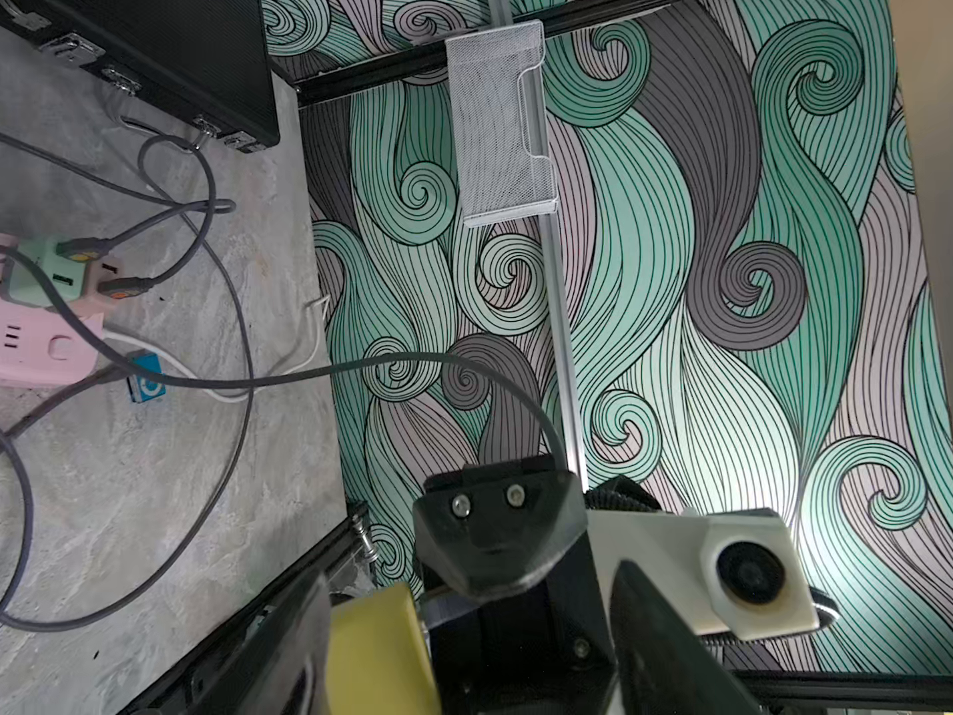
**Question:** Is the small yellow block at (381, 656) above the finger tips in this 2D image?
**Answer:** No.

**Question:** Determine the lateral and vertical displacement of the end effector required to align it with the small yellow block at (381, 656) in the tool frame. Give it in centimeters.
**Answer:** Aligning the claw with the small yellow block at (381, 656) in gripper coordinates takes 2.9 cm left and 6.5 cm down.

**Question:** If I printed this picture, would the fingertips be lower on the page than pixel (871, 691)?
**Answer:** No.

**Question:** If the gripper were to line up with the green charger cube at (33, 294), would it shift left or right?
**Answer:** Left, that's it.

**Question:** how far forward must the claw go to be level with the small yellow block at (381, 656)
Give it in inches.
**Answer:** About 0.8 in, forward only.

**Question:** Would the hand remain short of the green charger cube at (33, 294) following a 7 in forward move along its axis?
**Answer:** yes

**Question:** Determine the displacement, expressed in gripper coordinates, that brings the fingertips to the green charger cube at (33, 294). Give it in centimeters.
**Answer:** You'd move 30.5 cm left, 3.6 cm down and 22.5 cm forward.

